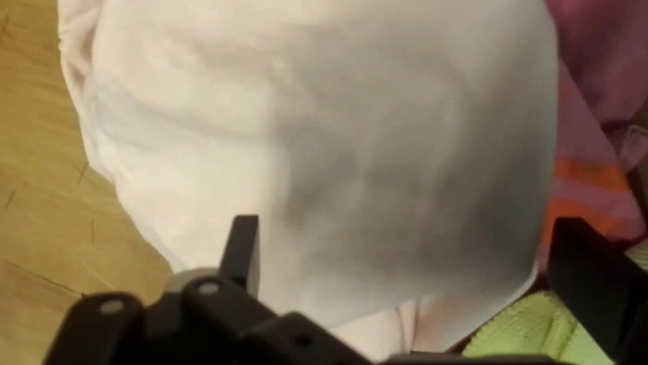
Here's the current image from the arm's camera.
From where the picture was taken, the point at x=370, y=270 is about 0.168 metres away.
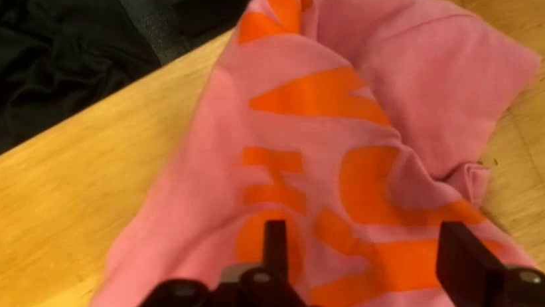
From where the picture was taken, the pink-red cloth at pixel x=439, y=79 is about 0.187 metres away.
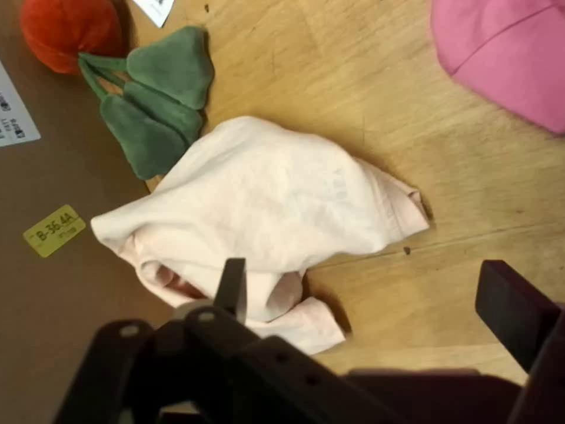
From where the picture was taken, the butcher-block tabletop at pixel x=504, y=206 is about 0.272 metres away.
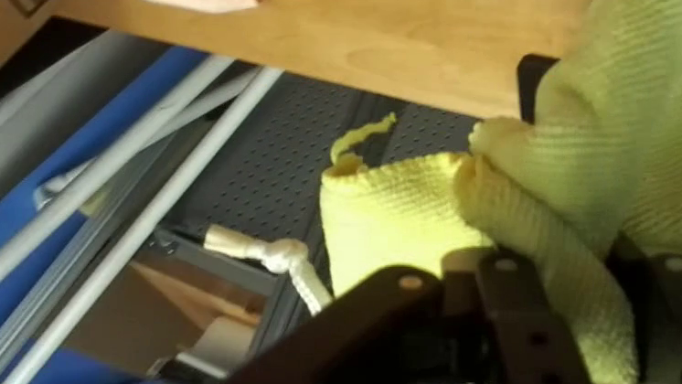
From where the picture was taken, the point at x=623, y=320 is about 0.124 metres away.
